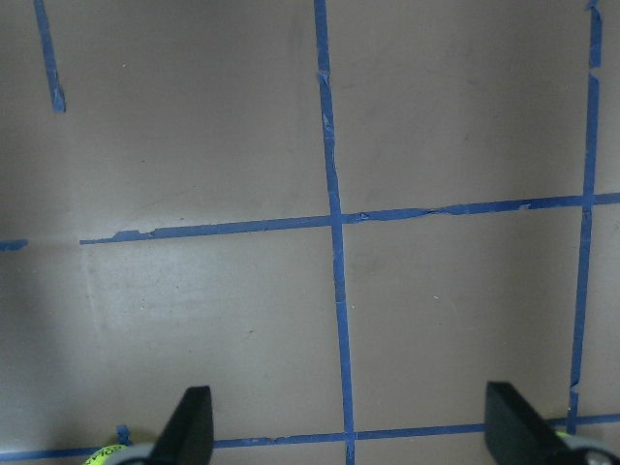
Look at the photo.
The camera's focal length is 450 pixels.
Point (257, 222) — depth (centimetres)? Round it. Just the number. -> 43
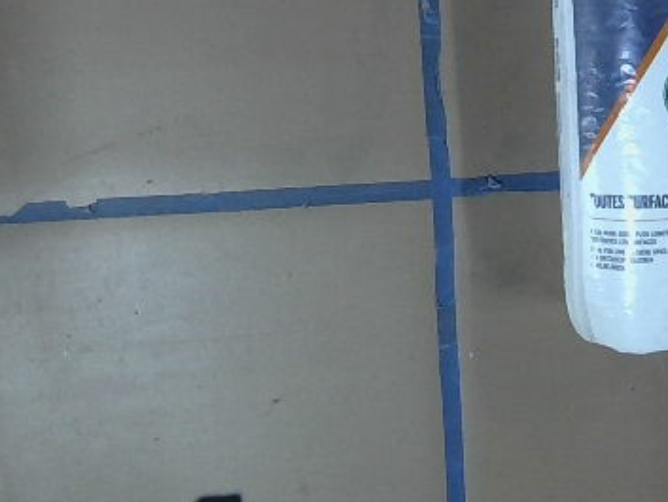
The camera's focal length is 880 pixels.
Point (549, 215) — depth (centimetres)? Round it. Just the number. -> 44
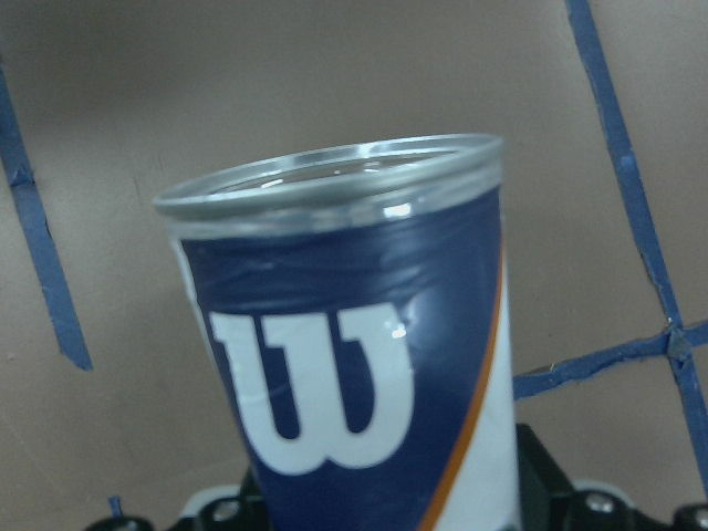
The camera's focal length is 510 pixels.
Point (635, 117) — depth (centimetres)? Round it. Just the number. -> 22
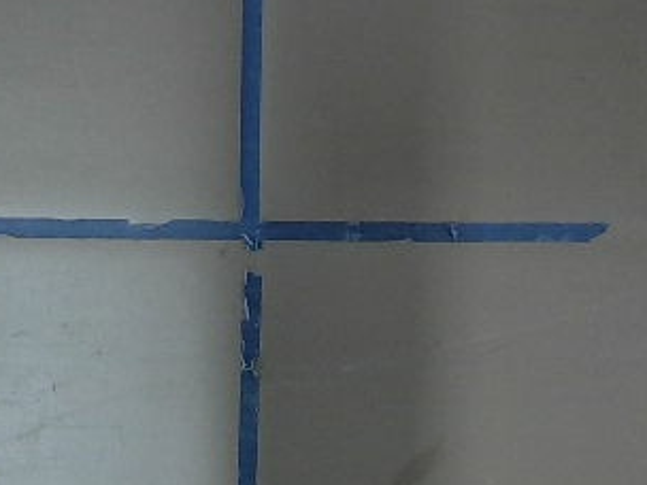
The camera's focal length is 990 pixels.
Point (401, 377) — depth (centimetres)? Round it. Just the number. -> 53
